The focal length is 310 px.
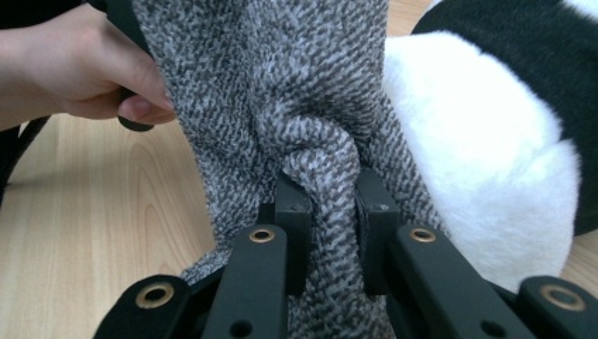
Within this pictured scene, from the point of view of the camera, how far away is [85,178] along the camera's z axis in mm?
278

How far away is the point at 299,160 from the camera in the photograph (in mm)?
85

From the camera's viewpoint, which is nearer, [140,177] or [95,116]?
[95,116]

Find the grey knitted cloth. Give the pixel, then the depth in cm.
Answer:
(295, 106), 8.3 cm

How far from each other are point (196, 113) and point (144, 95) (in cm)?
9.7

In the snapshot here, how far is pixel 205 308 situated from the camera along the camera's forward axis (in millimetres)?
66

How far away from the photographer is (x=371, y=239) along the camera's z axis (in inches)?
3.02

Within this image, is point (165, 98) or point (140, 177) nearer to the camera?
point (165, 98)

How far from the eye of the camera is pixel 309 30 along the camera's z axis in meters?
0.077

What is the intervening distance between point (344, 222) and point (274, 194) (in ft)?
0.095

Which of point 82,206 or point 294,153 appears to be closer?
point 294,153

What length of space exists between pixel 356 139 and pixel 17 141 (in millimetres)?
337

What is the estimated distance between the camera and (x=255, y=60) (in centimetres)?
9.2

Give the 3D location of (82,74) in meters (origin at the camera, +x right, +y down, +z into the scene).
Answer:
(-0.120, -0.053, 0.170)

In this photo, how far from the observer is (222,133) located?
0.303 ft

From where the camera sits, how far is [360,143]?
0.309ft

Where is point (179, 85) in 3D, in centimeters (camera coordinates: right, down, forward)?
(-3.4, -2.4, 8.7)

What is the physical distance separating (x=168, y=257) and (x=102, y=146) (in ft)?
0.560
